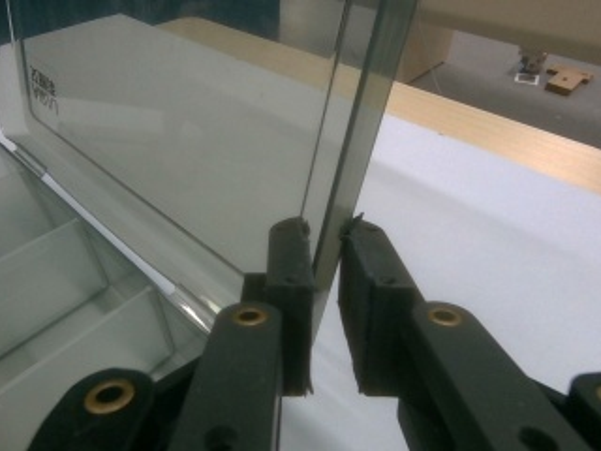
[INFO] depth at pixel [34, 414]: 4 inches
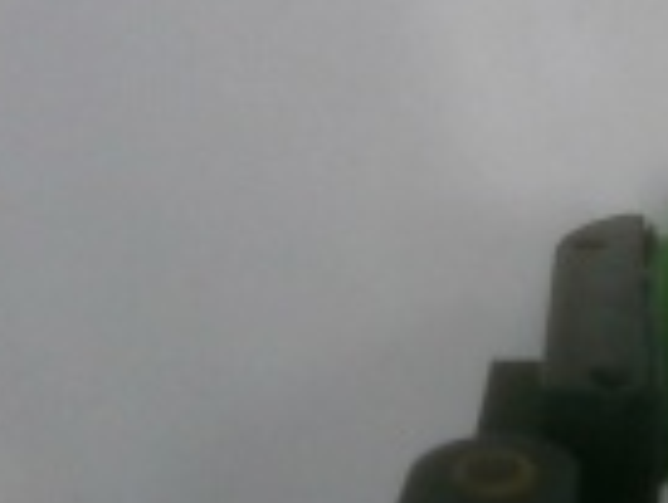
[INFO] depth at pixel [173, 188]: 5 inches
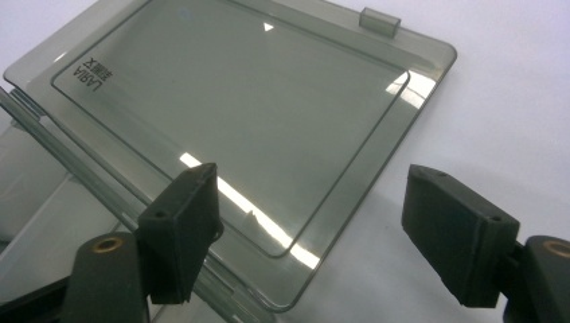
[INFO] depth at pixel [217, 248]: 5 inches
